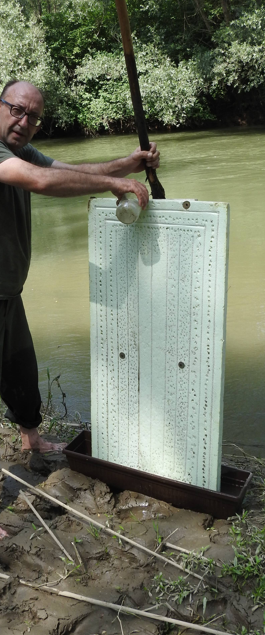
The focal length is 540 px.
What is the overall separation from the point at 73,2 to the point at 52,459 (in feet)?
72.2

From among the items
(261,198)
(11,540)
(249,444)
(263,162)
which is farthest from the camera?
(263,162)

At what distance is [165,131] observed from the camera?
21.5m

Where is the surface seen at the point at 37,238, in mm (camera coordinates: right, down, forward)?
(-1388, -1159, 7961)

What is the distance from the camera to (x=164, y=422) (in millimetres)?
2375

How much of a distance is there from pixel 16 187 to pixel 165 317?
0.80 m

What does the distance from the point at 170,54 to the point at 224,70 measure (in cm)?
307

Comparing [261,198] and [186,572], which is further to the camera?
[261,198]

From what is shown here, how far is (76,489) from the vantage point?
257cm

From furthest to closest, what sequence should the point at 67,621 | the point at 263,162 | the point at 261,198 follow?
the point at 263,162, the point at 261,198, the point at 67,621

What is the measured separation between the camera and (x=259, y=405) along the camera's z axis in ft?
11.4

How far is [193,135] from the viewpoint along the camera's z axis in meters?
19.8

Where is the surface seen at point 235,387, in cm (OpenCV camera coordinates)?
(70, 48, 370)

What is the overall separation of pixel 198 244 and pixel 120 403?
0.86 m

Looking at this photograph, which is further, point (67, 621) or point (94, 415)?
point (94, 415)

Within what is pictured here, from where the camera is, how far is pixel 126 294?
2.37 meters

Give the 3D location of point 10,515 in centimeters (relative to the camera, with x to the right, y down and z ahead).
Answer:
(-53, 86, 242)

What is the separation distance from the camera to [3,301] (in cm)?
243

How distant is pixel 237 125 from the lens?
72.3ft

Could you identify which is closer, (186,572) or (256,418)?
(186,572)

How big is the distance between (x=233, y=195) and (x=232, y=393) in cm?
619

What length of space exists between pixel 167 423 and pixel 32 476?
2.63ft

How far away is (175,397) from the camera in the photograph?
90.8 inches
